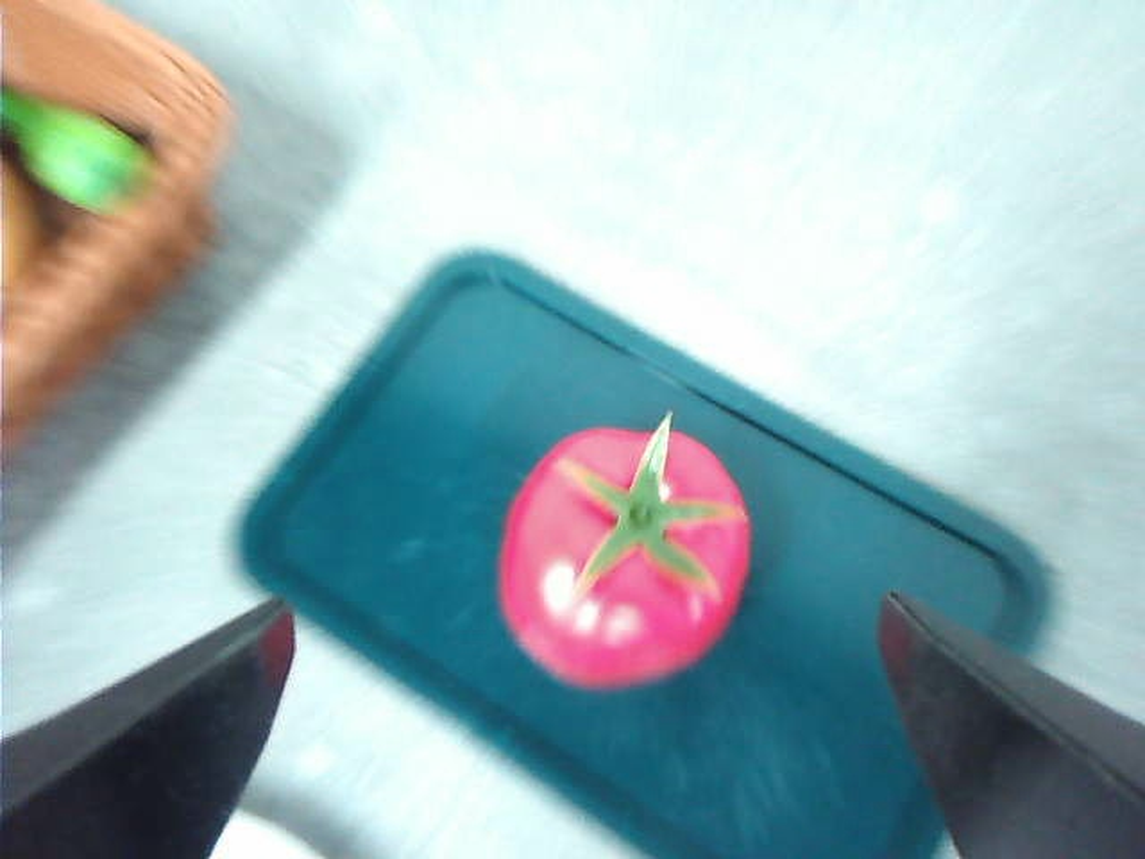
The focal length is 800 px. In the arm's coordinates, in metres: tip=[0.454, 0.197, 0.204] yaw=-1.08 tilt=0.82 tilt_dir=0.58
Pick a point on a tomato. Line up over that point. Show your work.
Tomato: at (623, 555)
Spot straight below the gripper: (626, 725)
Gap right in the picture ≈ 0.002 m
Gap up in the picture ≈ 0.039 m
Picture right, in the arm's axes = (cos(yaw), sin(yaw)) = (cos(-1.08), sin(-1.08)) = (0.471, -0.882)
Picture up, in the arm's axes = (-sin(yaw), cos(yaw)) = (0.882, 0.471)
Move = gap right × picture right + gap up × picture up = 0.002 × (0.471, -0.882) + 0.039 × (0.882, 0.471) = (0.035, 0.017) m
Goal = tip + move = (0.454, 0.197) + (0.035, 0.017) = (0.489, 0.214) m
Distance to move = √(0.035² + 0.017²) = 0.039 m
Lined up before the move (within 0.02 m)? 0.039 ≥ 0.02, so no
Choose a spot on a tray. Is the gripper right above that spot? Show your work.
Tray: at (430, 466)
Spot straight below the gripper: (626, 725)
Gap right in the picture ≈ -0.074 m
Gap up in the picture ≈ 0.091 m
Picture right, in the arm's axes = (cos(yaw), sin(yaw)) = (cos(-1.08), sin(-1.08)) = (0.471, -0.882)
Picture up, in the arm's axes = (-sin(yaw), cos(yaw)) = (0.882, 0.471)
Move = gap right × picture right + gap up × picture up = -0.074 × (0.471, -0.882) + 0.091 × (0.882, 0.471) = (0.045, 0.108) m
Goal = tip + move = (0.454, 0.197) + (0.045, 0.108) = (0.499, 0.305) m
Distance to move = √(0.045² + 0.108²) = 0.117 m
Lined up (within 0.02 m)? 0.117 ≥ 0.02, so no
